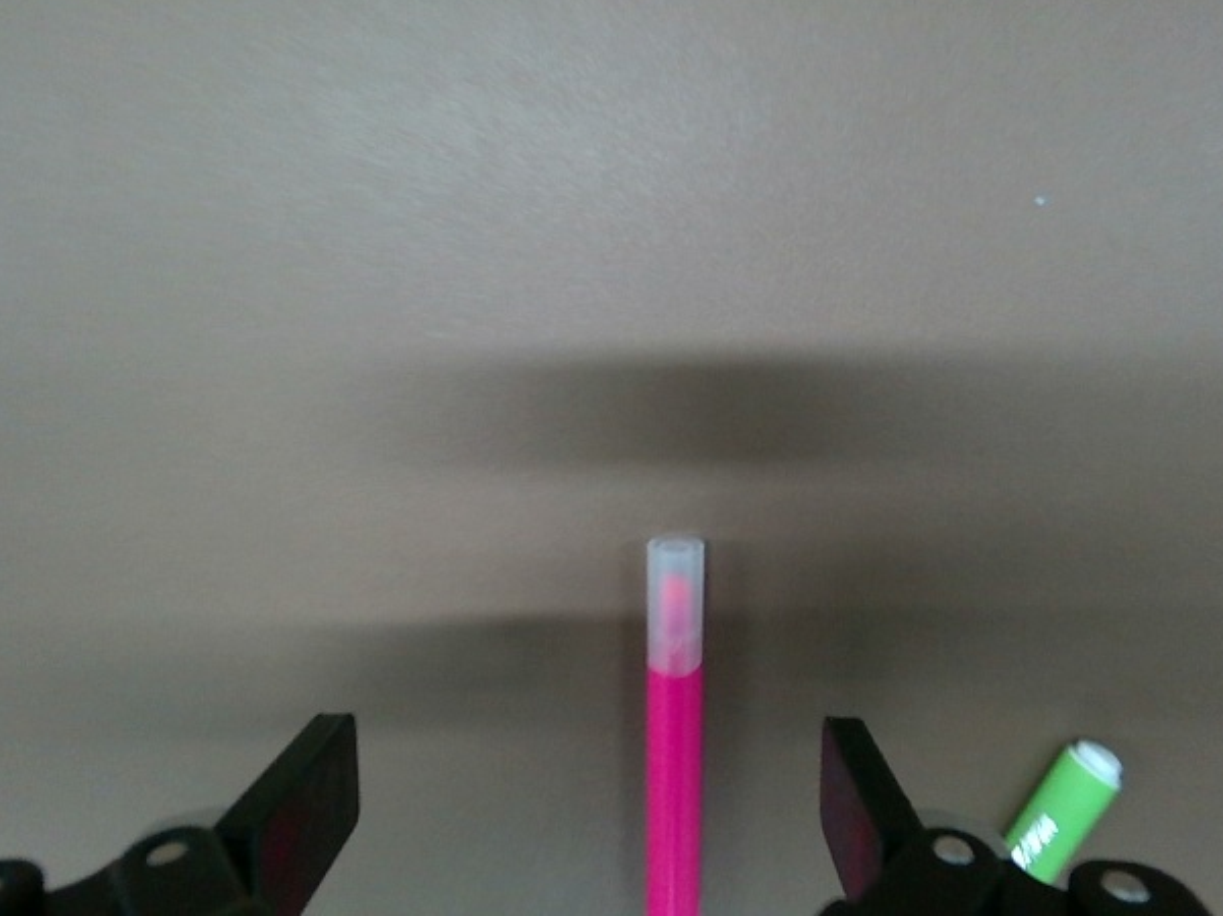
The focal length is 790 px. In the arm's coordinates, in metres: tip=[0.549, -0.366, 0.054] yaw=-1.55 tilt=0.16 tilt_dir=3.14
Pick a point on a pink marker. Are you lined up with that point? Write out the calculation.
Pink marker: pixel (674, 756)
Where the gripper would land: (605, 607)
Error right in the picture ≈ 0.019 m
Error up in the picture ≈ -0.041 m
Picture right, in the arm's axes = (cos(yaw), sin(yaw)) = (cos(-1.55), sin(-1.55)) = (0.021, -1.000)
Picture up, in the arm's axes = (-sin(yaw), cos(yaw)) = (1.000, 0.021)
Move = error right * picture right + error up * picture up = 0.019 * (0.021, -1.000) + (-0.041) * (1.000, 0.021) = (-0.041, -0.020) m
Goal = tip + move = (0.549, -0.366) + (-0.041, -0.020) = (0.508, -0.386) m
Distance to move = sqrt((-0.041)^2 + (-0.020)^2) = 0.046 m
Lined up (within 0.02 m)? 0.046 >= 0.02, so no
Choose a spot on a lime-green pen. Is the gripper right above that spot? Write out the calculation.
Lime-green pen: pixel (1063, 809)
Where the gripper would land: (605, 607)
Error right in the picture ≈ 0.129 m
Error up in the picture ≈ -0.058 m
Picture right, in the arm's axes = (cos(yaw), sin(yaw)) = (cos(-1.55), sin(-1.55)) = (0.021, -1.000)
Picture up, in the arm's axes = (-sin(yaw), cos(yaw)) = (1.000, 0.021)
Move = error right * picture right + error up * picture up = 0.129 * (0.021, -1.000) + (-0.058) * (1.000, 0.021) = (-0.055, -0.130) m
Goal = tip + move = (0.549, -0.366) + (-0.055, -0.130) = (0.494, -0.496) m
Distance to move = sqrt((-0.055)^2 + (-0.130)^2) = 0.141 m
Lined up (within 0.02 m)? 0.141 >= 0.02, so no
